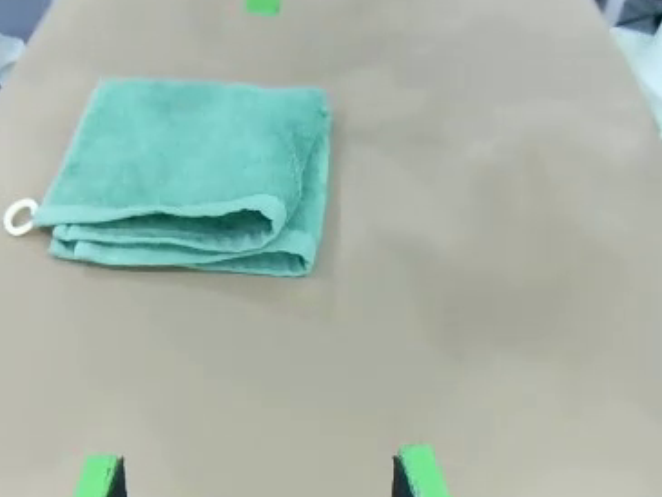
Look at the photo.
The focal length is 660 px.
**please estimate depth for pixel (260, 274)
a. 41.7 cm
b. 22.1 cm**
a

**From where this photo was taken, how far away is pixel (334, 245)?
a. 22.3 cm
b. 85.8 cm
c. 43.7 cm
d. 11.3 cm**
c

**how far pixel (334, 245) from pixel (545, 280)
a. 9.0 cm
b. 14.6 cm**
b

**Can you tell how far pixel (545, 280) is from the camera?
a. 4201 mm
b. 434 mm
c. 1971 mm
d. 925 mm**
b

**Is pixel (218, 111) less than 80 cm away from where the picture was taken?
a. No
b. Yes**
b

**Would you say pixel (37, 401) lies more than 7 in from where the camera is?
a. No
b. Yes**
b

